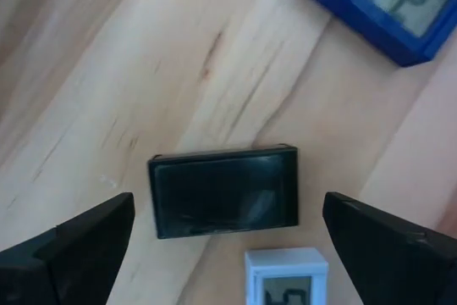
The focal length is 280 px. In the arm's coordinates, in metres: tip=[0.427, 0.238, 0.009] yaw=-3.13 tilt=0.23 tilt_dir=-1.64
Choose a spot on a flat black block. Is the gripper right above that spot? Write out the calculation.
Flat black block: at (223, 191)
Going straight down, the gripper lands at: (230, 201)
Error right in the image ≈ -0.003 m
Error up in the image ≈ 0.004 m
Image right, in the arm's axes = (cos(yaw), sin(yaw)) = (cos(-3.13), sin(-3.13)) = (-1.000, -0.012)
Image up, in the arm's axes = (-sin(yaw), cos(yaw)) = (0.012, -1.000)
Move = error right × image right + error up × image up = -0.003 × (-1.000, -0.012) + 0.004 × (0.012, -1.000) = (0.003, -0.004) m
Goal = tip + move = (0.427, 0.238) + (0.003, -0.004) = (0.430, 0.234) m
Distance to move = √(0.003² + (-0.004)²) = 0.005 m
Lined up (within 0.02 m)? 0.005 < 0.02, so yes
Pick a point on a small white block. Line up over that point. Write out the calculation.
Small white block: at (286, 273)
Going straight down, the gripper lands at: (230, 201)
Error right in the image ≈ 0.025 m
Error up in the image ≈ -0.032 m
Image right, in the arm's axes = (cos(yaw), sin(yaw)) = (cos(-3.13), sin(-3.13)) = (-1.000, -0.012)
Image up, in the arm's axes = (-sin(yaw), cos(yaw)) = (0.012, -1.000)
Move = error right × image right + error up × image up = 0.025 × (-1.000, -0.012) + (-0.032) × (0.012, -1.000) = (-0.025, 0.032) m
Goal = tip + move = (0.427, 0.238) + (-0.025, 0.032) = (0.402, 0.270) m
Distance to move = √((-0.025)² + 0.032²) = 0.041 m
Lined up before the move (within 0.02 m)? 0.041 ≥ 0.02, so no
